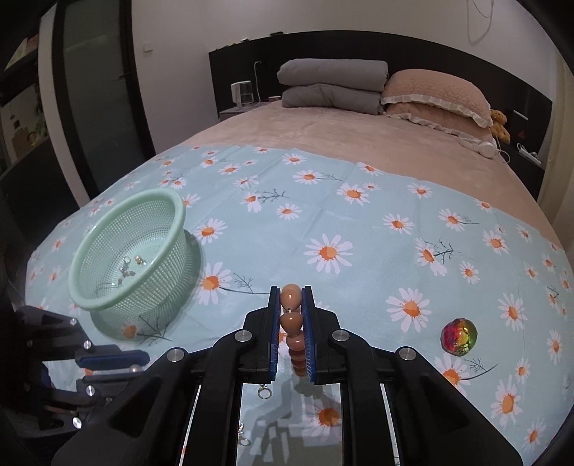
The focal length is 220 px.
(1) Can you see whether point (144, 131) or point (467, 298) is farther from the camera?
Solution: Point (144, 131) sits farther back.
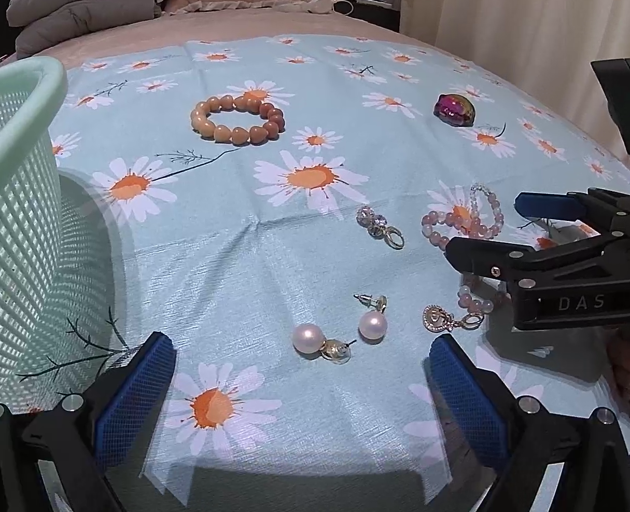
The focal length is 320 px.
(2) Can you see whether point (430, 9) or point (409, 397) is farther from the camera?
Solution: Point (430, 9) sits farther back.
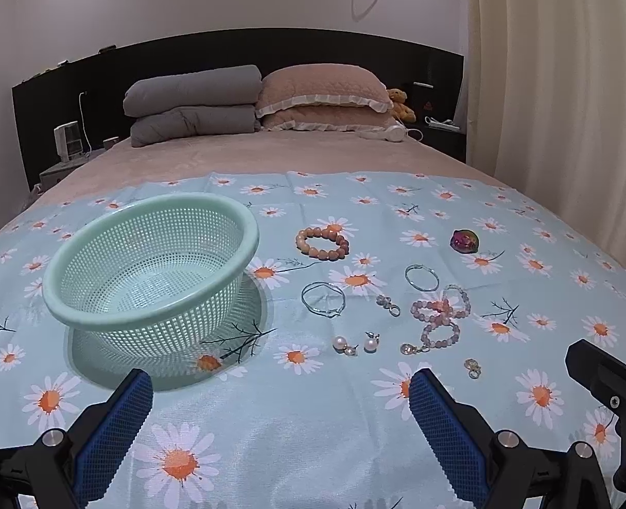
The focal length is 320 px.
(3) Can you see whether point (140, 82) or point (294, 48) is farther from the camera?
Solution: Point (294, 48) sits farther back.
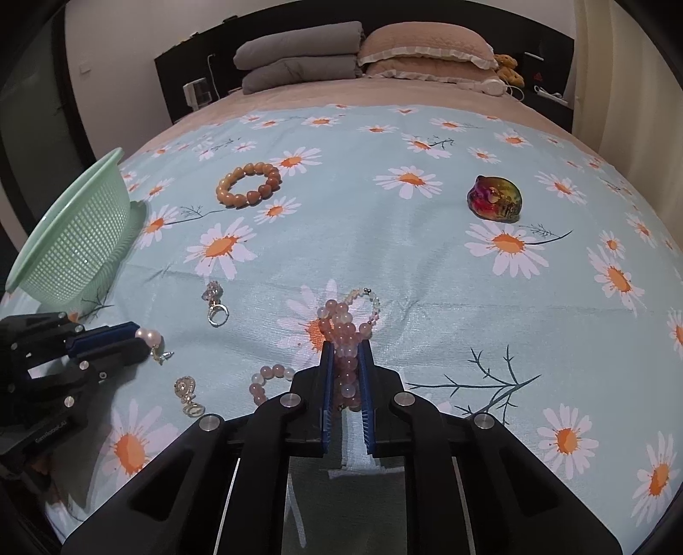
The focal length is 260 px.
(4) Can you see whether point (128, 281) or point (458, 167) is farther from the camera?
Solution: Point (458, 167) sits farther back.
